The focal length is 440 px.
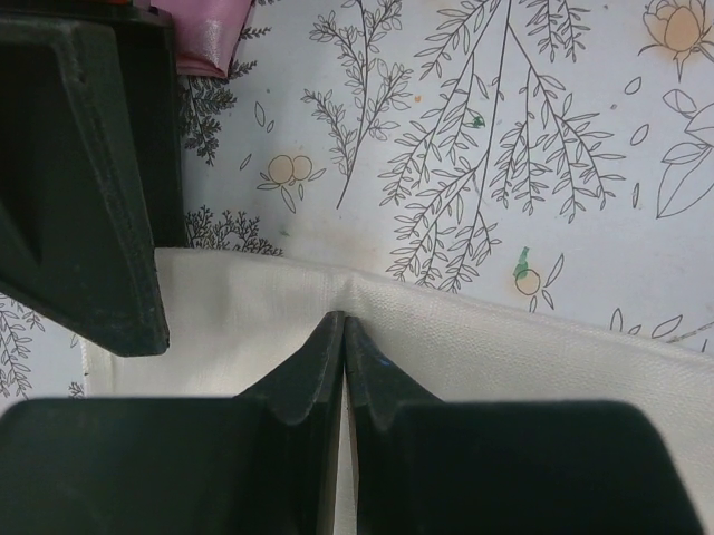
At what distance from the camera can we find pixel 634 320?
5.45 inches

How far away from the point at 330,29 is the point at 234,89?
4.1 cm

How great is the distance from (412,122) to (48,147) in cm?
10.7

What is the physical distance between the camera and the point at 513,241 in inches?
5.69

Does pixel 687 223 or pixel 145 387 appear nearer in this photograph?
pixel 687 223

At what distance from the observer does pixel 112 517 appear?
0.03 m

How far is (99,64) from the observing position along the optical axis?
73mm

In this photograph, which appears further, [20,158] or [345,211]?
[345,211]

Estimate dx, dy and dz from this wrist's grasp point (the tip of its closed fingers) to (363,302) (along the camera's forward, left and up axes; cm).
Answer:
(0.1, -0.6, 0.7)

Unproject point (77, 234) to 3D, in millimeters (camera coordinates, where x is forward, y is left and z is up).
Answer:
(94, 59, 8)

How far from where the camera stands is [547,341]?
141 mm

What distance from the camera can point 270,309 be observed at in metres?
0.16

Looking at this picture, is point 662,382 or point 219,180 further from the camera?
point 219,180

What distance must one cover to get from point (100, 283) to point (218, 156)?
77 millimetres

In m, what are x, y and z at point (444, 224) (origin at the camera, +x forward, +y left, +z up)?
(0.148, -0.033, 0.016)

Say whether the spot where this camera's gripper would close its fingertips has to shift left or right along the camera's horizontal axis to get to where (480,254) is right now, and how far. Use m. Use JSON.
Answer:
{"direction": "right", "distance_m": 0.046}

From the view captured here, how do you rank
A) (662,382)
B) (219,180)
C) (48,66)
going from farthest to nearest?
(219,180), (662,382), (48,66)

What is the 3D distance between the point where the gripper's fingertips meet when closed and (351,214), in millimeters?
38

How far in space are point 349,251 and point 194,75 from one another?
8.9cm

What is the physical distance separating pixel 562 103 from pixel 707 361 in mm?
92

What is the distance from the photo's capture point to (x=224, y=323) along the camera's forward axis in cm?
16.5

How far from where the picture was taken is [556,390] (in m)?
0.14

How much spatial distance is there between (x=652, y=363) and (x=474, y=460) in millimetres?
136

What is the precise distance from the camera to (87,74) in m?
0.07

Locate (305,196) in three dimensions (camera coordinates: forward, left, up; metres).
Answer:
(0.157, 0.015, 0.027)

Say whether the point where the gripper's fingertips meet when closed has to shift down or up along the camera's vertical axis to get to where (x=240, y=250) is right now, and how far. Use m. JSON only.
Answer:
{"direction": "up", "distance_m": 0.026}

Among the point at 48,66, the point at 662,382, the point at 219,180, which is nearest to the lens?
the point at 48,66
